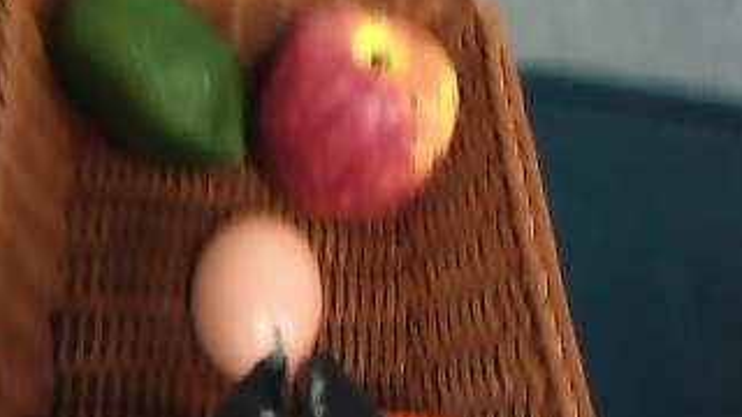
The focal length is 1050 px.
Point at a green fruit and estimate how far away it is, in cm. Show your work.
Location: (140, 56)
Opposite edges: (99, 127), (206, 20)
Span in the image = sqrt((206 - 99)^2 + (127 - 20)^2) = 151 px
Real span: about 5.4 cm
Distance = focal length * real span / span in the image = 1050 * 5.4 / 151 = 37.5 cm
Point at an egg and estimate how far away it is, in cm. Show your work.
Location: (258, 281)
Opposite edges: (191, 297), (321, 297)
Span in the image = 321 - 191 = 130 px
Real span: about 4.3 cm
Distance = focal length * real span / span in the image = 1050 * 4.3 / 130 = 34.7 cm
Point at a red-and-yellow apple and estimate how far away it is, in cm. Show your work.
Location: (360, 100)
Opposite edges: (323, 215), (389, 17)
Span in the image = sqrt((389 - 323)^2 + (215 - 17)^2) = 209 px
Real span: about 7.6 cm
Distance = focal length * real span / span in the image = 1050 * 7.6 / 209 = 38.2 cm
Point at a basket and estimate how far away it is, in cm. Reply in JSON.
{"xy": [73, 374], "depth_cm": 34.5}
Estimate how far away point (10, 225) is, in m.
0.317
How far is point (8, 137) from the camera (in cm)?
32.2
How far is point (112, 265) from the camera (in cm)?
36.9
